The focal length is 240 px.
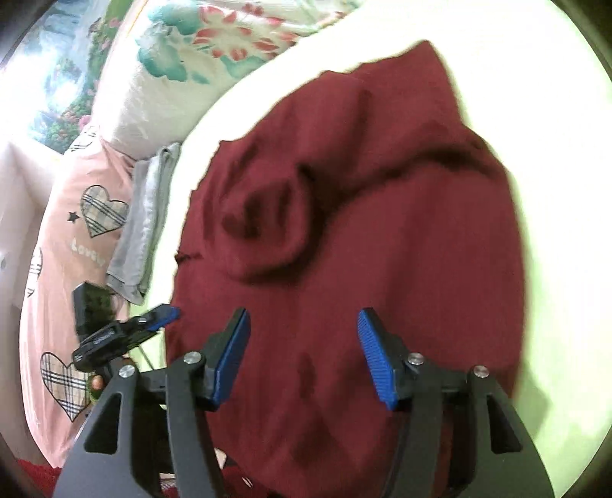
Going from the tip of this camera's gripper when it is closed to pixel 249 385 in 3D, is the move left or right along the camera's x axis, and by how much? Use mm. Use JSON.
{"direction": "left", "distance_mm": 49}

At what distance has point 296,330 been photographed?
176 mm

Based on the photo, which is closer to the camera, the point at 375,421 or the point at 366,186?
the point at 375,421

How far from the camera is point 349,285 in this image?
0.15 metres

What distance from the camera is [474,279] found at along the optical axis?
3.81 inches

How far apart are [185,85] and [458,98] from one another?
0.62m

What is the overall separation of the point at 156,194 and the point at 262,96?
0.42 m

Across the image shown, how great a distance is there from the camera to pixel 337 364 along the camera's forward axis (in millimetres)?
134

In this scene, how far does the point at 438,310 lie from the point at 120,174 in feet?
3.29

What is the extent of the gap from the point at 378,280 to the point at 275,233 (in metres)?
0.11

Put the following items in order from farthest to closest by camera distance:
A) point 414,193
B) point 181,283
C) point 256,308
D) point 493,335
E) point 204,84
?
point 204,84 > point 181,283 > point 256,308 > point 414,193 > point 493,335

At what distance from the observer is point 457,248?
0.11m

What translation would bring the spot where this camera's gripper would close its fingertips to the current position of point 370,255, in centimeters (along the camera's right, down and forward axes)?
(4.2, -3.3, 1.5)

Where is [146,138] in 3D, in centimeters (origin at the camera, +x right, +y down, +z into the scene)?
(-52.7, -37.7, 59.6)

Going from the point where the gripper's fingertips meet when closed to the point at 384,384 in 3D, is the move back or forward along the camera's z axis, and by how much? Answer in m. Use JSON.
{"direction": "back", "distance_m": 0.059}

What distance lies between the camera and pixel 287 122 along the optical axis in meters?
0.24

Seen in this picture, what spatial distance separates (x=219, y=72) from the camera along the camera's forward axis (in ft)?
1.40

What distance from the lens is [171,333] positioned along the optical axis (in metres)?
0.28

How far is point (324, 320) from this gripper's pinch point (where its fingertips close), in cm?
3.3

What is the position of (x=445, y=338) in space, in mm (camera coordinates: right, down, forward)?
(72, 45, 96)

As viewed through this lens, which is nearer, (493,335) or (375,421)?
(493,335)

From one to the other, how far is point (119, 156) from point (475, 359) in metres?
1.05

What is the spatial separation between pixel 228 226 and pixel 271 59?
1.506 feet

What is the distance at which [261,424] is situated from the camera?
160 millimetres

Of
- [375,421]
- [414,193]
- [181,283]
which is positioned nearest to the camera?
[375,421]

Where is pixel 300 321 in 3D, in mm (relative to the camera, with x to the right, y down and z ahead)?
(-1, 54, 175)

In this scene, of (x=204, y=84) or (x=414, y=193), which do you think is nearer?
(x=414, y=193)
